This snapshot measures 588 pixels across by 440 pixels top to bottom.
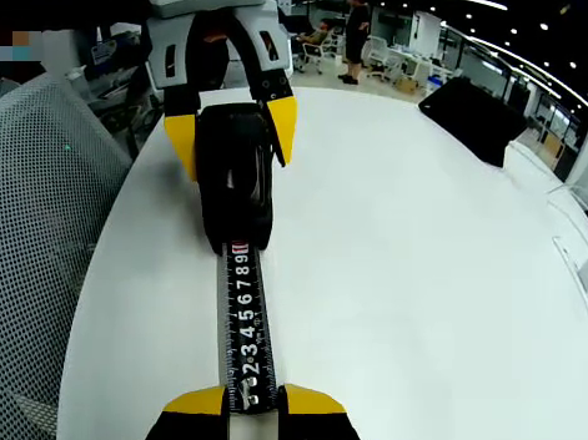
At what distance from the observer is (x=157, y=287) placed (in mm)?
150

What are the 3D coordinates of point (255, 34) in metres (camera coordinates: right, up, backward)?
(-0.020, 0.128, -0.147)

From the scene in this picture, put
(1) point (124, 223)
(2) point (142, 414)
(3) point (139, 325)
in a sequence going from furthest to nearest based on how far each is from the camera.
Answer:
(1) point (124, 223) → (3) point (139, 325) → (2) point (142, 414)

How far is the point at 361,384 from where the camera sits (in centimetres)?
12.1

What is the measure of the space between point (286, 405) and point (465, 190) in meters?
0.318

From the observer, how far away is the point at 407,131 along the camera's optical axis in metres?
0.382

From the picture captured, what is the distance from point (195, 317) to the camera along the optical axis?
0.139 meters

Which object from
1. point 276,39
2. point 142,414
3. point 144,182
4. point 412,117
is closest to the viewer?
point 142,414

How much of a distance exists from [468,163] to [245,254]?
377 millimetres

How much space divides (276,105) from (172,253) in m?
0.125

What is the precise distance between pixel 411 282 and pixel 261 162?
0.131m

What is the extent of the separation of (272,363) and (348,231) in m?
0.119

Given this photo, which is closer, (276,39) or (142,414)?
(142,414)

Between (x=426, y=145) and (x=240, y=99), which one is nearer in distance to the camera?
(x=426, y=145)

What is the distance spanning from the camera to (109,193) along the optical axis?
0.235 metres

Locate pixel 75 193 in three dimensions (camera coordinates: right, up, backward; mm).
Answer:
(-203, 33, -188)

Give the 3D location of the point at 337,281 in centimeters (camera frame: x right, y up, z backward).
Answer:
(2.9, -3.9, -16.9)

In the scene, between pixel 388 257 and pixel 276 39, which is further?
pixel 388 257

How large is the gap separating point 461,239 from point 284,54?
0.706 ft

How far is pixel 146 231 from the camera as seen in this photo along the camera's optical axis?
184mm

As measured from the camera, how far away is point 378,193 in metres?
0.245

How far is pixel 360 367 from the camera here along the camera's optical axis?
0.129 metres

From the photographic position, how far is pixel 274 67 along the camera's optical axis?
15.9cm
